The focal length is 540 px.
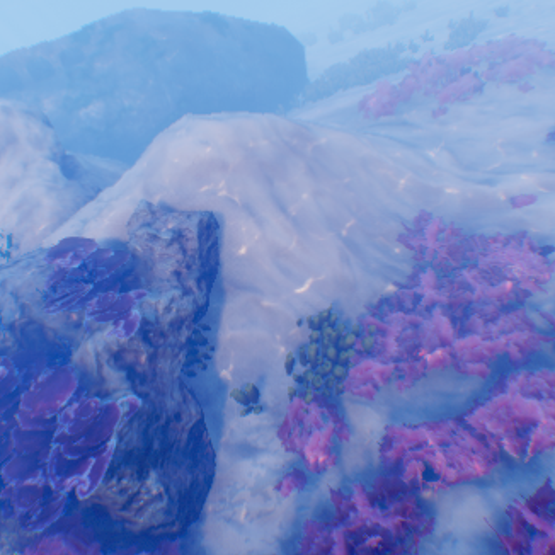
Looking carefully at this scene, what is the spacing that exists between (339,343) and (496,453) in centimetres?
291

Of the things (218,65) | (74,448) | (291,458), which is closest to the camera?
(74,448)

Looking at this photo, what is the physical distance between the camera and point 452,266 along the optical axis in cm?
1125

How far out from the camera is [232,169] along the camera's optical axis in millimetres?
10555

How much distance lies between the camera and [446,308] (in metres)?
9.93

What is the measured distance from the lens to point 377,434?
8.64 metres

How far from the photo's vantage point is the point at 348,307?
34.5 ft

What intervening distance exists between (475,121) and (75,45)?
14623 mm

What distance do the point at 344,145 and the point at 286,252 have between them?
132 inches

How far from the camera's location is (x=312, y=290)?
1038cm

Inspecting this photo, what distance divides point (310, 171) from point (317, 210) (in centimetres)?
88

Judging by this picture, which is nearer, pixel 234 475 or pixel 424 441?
pixel 424 441

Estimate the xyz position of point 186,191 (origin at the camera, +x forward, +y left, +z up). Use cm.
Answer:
(1046, 182, 170)

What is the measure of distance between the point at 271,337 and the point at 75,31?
1611 centimetres

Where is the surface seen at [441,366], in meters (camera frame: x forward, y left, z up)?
(9.48, -2.64, -1.45)

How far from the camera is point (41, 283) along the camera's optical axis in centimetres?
992

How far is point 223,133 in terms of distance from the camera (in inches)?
430

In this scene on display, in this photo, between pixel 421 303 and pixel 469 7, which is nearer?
pixel 421 303

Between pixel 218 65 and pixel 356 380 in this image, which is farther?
pixel 218 65

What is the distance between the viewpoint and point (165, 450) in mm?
7915

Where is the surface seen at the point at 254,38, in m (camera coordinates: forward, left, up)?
(21.42, 0.99, 9.64)

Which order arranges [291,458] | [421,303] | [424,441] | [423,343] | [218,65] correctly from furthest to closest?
1. [218,65]
2. [421,303]
3. [423,343]
4. [291,458]
5. [424,441]

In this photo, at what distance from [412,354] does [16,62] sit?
18.3 m
